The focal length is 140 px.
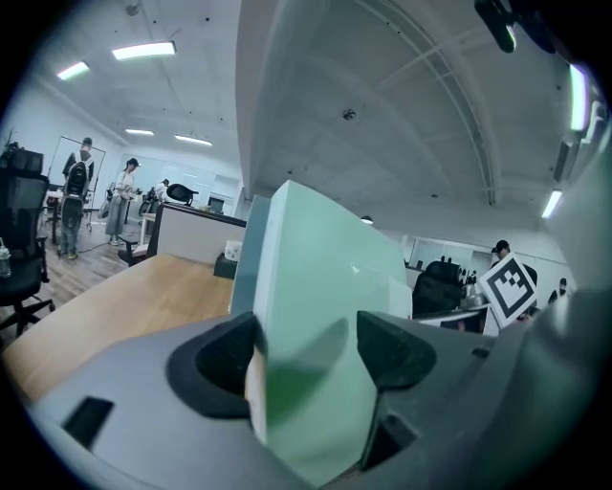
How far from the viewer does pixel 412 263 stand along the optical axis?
5.04 meters

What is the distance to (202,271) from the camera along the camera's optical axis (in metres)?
0.56

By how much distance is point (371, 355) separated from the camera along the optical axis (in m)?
0.06

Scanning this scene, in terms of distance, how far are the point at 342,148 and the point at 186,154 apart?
15.633 ft

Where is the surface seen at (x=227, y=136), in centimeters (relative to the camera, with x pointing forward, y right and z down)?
(319.6, -224.3, -302.6)

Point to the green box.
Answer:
[325,287]

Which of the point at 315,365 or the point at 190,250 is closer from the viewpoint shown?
the point at 315,365

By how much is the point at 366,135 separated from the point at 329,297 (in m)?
3.65

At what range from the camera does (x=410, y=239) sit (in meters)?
5.10

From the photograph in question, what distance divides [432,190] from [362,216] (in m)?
2.73

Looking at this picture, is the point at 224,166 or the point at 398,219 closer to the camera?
the point at 224,166

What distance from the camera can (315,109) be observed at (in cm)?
223.7

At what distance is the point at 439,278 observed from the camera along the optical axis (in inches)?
39.88

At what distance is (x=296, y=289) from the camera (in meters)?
0.08

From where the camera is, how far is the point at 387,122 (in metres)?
2.01

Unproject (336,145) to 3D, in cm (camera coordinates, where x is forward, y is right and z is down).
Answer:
(317.6, 73.1, -245.6)

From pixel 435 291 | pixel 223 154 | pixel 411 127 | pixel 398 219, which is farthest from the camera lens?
pixel 398 219

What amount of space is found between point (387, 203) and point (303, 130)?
3983 millimetres
